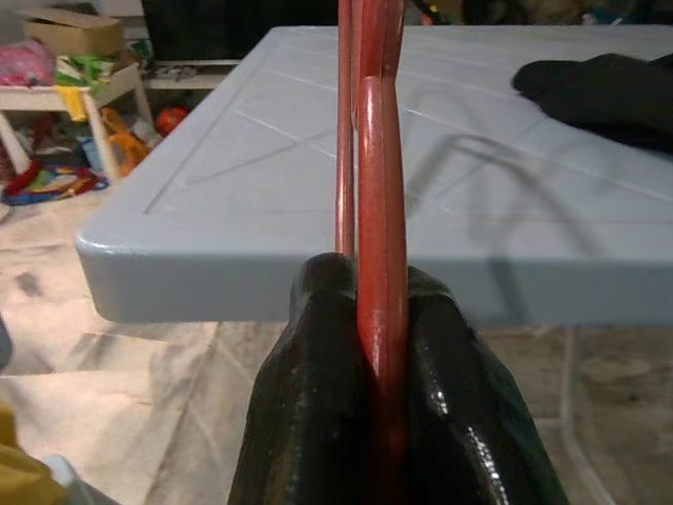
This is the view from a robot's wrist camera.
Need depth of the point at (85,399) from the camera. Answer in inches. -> Roughly 40 inches.
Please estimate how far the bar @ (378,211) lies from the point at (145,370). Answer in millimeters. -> Roughly 1175 millimeters.
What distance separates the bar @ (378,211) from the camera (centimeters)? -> Roughly 7 centimeters.
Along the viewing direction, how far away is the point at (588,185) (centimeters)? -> Roughly 24 centimeters.
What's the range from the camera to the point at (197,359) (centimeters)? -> Roughly 111 centimeters.
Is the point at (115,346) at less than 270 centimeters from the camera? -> Yes.
